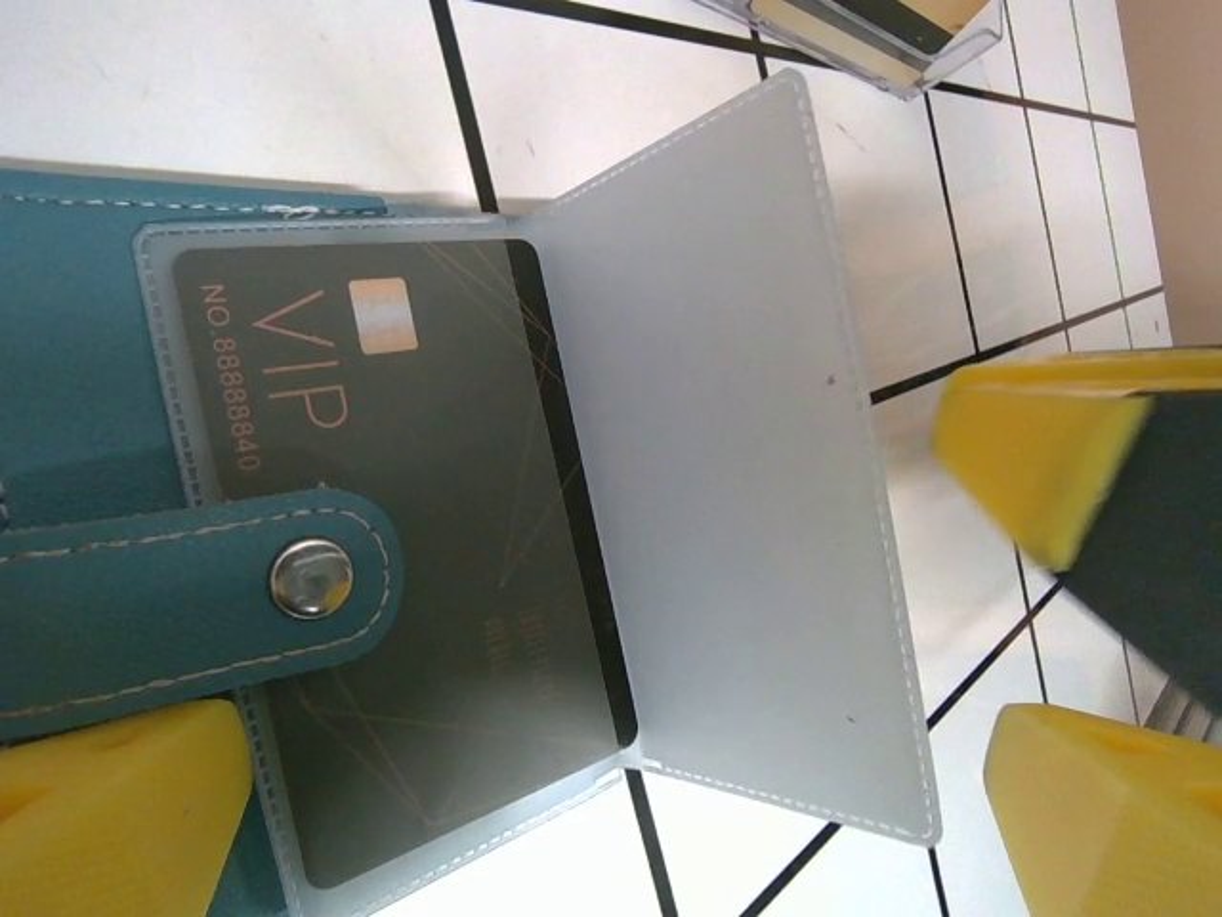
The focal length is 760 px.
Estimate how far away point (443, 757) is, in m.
0.11
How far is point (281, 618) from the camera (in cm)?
9.1
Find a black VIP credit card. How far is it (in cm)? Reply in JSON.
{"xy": [388, 373], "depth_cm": 11.1}
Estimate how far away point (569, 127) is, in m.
0.15
